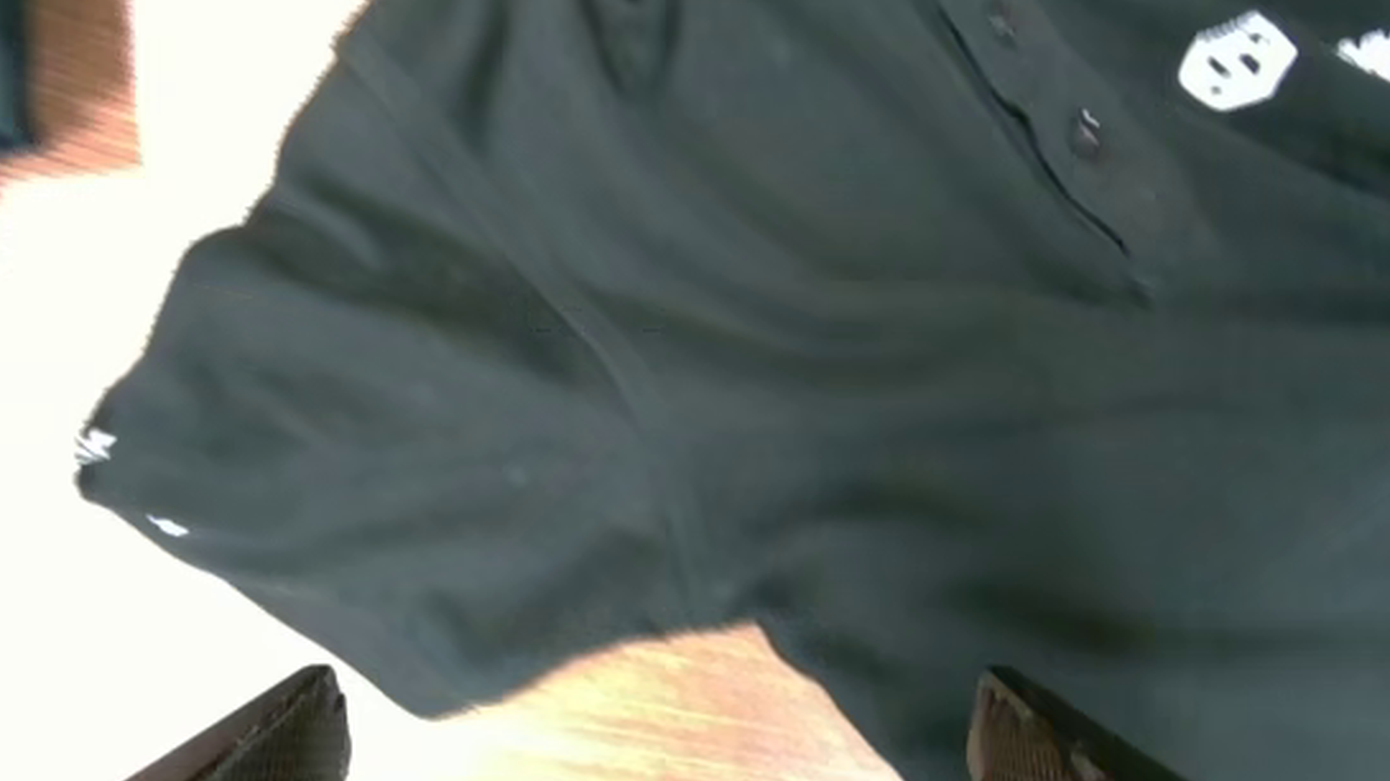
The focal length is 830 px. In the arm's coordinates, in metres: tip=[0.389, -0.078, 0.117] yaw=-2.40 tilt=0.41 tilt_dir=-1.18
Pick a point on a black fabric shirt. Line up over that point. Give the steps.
Black fabric shirt: at (771, 297)
Spot straight below the gripper: (593, 506)
Error right in the image ≈ 0.048 m
Error up in the image ≈ 0.057 m
Image right, in the arm's axes = (cos(yaw), sin(yaw)) = (cos(-2.40), sin(-2.40)) = (-0.737, -0.675)
Image up, in the arm's axes = (-sin(yaw), cos(yaw)) = (0.675, -0.737)
Move = error right × image right + error up × image up = 0.048 × (-0.737, -0.675) + 0.057 × (0.675, -0.737) = (0.003, -0.074) m
Goal = tip + move = (0.389, -0.078) + (0.003, -0.074) = (0.392, -0.152) m
Length of the move = √(0.003² + (-0.074)²) = 0.074 m
Lined up before the move (within 0.02 m)? 0.074 ≥ 0.02, so no
